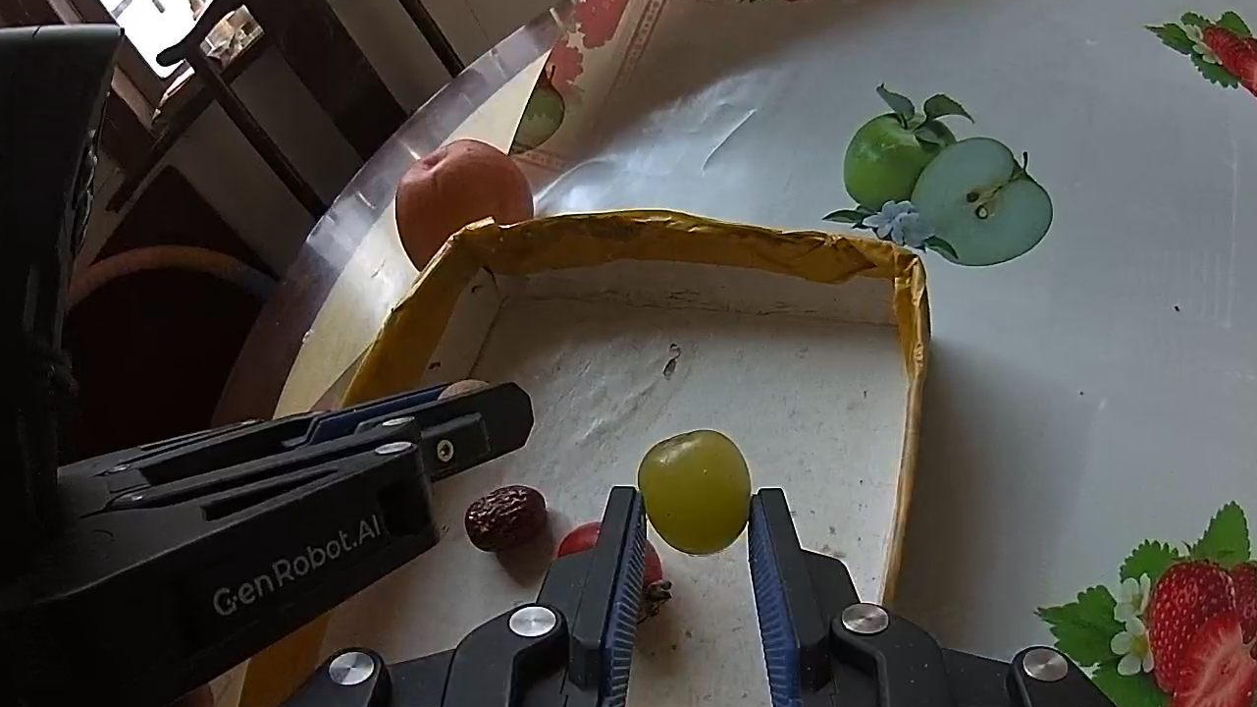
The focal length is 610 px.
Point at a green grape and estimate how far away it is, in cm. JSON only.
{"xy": [694, 489], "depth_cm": 11.6}
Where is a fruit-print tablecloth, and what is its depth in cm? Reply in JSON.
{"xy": [1117, 302], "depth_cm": 17.9}
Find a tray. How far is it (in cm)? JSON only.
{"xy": [676, 234], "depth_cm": 21.1}
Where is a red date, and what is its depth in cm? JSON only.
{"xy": [505, 516], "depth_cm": 19.3}
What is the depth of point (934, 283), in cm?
21.1
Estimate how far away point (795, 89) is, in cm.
27.3
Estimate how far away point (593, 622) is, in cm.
7.7
